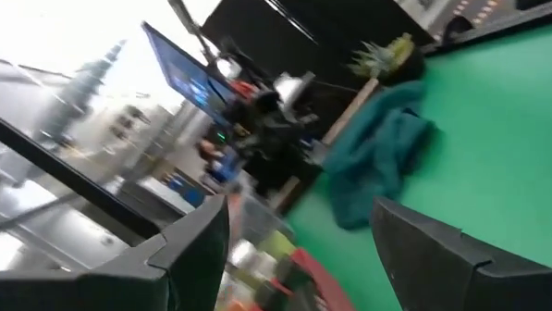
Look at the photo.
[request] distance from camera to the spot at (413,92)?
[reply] The spot at (413,92) sits about 0.56 meters away.
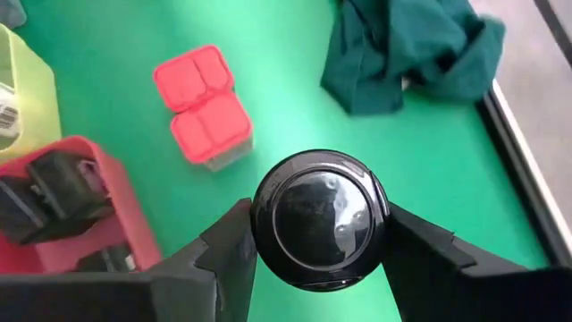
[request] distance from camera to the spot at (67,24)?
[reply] The spot at (67,24) sits about 0.35 meters away.
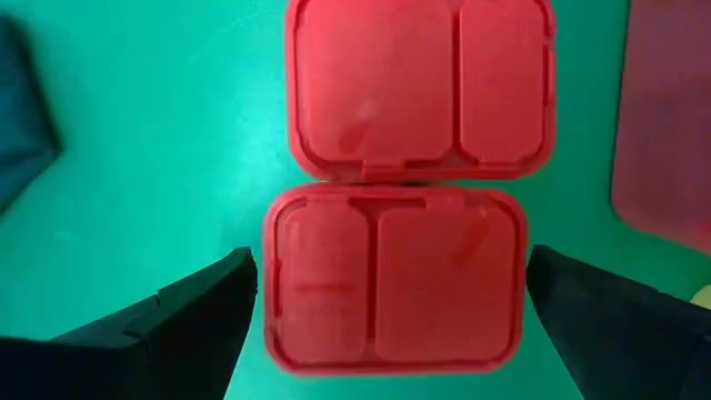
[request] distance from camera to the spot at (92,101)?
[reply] The spot at (92,101) sits about 0.16 meters away.
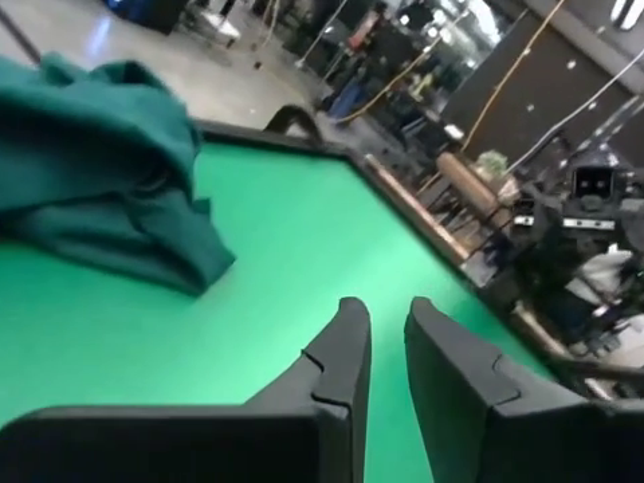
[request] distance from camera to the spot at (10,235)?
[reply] The spot at (10,235) sits about 0.24 meters away.
